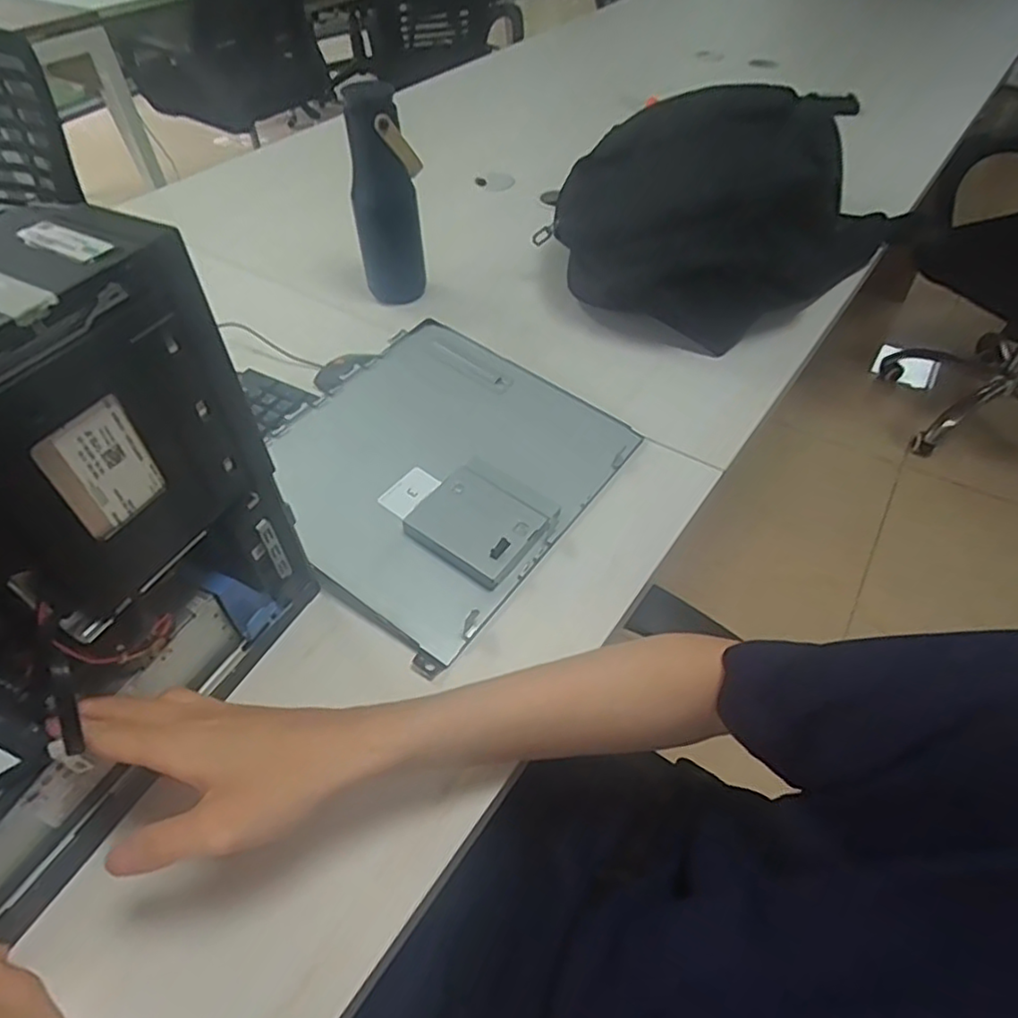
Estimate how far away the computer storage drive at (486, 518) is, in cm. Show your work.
Edge pixels: (437, 486), (520, 561)
True size ≈ 9.2 cm
Apparent size = sqrt((520 - 437)^2 + (561 - 486)^2) = 112 px
Focal length ≈ 650 px
Depth = focal length * true size / apparent size = 650 * 9.2 / 112 = 53.4 cm
